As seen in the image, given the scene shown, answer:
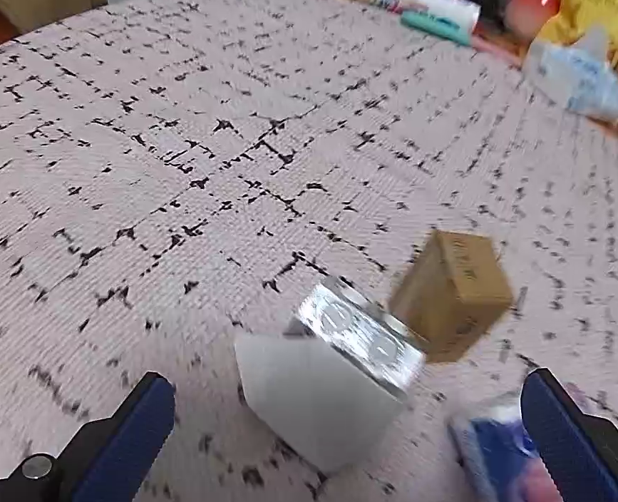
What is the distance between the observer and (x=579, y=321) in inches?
7.97

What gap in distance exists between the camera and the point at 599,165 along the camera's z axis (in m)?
0.351

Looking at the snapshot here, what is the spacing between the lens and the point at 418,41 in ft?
1.383

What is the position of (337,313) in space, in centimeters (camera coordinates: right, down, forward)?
(0.9, 2.0, 13.7)

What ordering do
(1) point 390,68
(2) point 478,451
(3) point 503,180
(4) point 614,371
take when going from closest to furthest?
(2) point 478,451 → (4) point 614,371 → (3) point 503,180 → (1) point 390,68

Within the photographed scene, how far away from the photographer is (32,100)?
21.8 cm

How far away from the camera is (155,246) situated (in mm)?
173

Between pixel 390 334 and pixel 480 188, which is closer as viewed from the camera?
pixel 390 334

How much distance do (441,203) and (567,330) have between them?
99 millimetres

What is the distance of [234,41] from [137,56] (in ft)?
0.268

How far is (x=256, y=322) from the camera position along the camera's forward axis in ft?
0.529

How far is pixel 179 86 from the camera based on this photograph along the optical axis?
0.255 m

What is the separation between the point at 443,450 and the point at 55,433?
134mm

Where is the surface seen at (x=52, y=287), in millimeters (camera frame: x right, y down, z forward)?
(-99, 14, 148)

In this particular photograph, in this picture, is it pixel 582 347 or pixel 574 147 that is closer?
pixel 582 347

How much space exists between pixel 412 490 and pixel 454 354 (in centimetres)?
5.7

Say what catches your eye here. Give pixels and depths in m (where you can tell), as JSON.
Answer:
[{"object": "white box", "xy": [311, 403]}, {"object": "foil blister strip", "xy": [361, 331], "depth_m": 0.135}]

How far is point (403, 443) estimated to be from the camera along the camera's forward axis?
141mm
